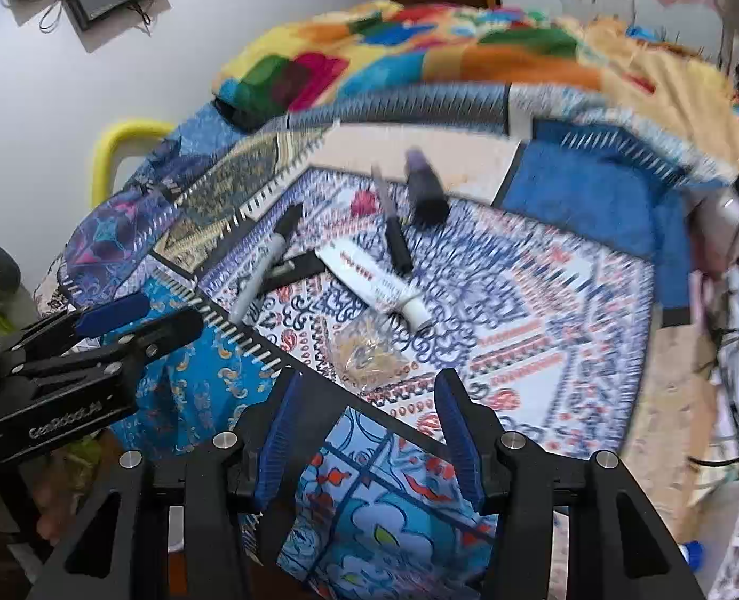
For this image, determine the depth of the wrapper at (367, 354). Use a full sentence.

The wrapper at (367, 354) is at a depth of 187 mm.

Depth estimate for the surface at (459, 309), please. Use a full sentence.

Measured from the camera, the surface at (459, 309) is 188 mm away.

How much distance separates the camera from the tube at (374, 285)? Use a full sentence.

In this image, the depth of the tube at (374, 285) is roughly 204 mm.

Estimate the depth separation of the surface at (514, 423) relative to the surface at (252, 489). Use a full sentence.

The extra depth of the surface at (514, 423) over the surface at (252, 489) is 81 mm.

